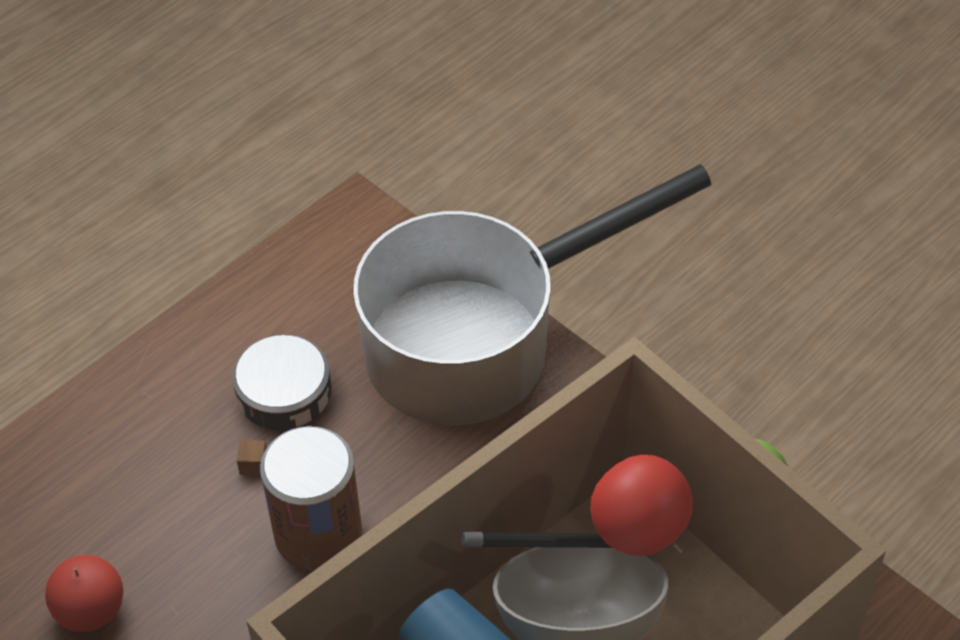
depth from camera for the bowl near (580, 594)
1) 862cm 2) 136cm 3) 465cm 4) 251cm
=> 2
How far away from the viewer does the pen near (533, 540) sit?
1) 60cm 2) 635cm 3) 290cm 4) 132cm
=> 4
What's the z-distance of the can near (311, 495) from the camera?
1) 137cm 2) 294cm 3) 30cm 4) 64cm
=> 1
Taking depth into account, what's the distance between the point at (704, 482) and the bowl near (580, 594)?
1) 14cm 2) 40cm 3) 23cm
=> 1
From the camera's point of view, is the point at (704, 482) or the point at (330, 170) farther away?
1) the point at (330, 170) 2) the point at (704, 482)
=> 1
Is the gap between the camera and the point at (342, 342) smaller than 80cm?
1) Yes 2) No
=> 2
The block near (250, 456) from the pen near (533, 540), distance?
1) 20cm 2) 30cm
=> 2
